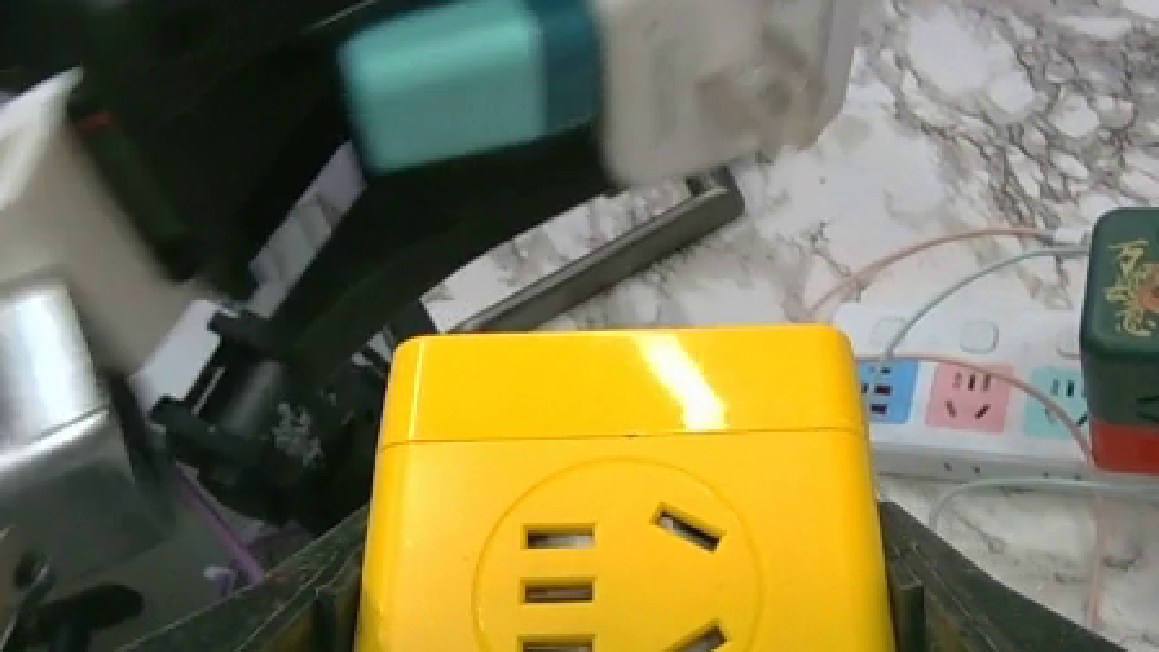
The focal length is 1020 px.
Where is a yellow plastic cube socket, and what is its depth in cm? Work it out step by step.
Location: (622, 588)
Edge pixels: (360, 590), (885, 573)
Span in pixels = √((885 - 360)² + (590 - 573)²) = 525 px
Physical span ≈ 5.7 cm
Depth = focal length · physical span / span in pixels = 1020 · 5.7 / 525 = 11.1 cm
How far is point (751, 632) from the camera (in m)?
0.108
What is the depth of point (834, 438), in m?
0.121
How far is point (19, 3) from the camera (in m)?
0.144
